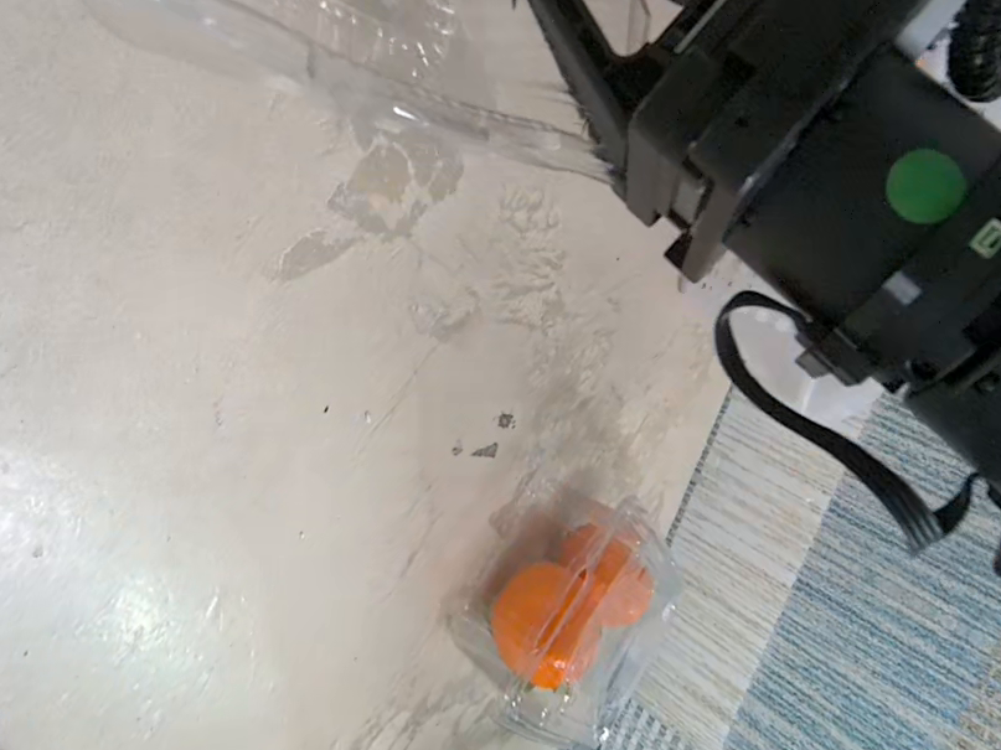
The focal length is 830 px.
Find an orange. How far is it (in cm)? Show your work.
Pixel: (545, 634)
Opposite edges: (493, 637), (589, 616)
Apparent span = √((589 - 493)² + (637 - 616)²) = 98 px
True span ≈ 5.6 cm
Distance from the camera = focal length · true span / apparent span = 830 · 5.6 / 98 = 47.4 cm
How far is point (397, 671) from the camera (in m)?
0.454
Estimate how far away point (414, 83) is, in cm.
29.7
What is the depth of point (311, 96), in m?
0.264
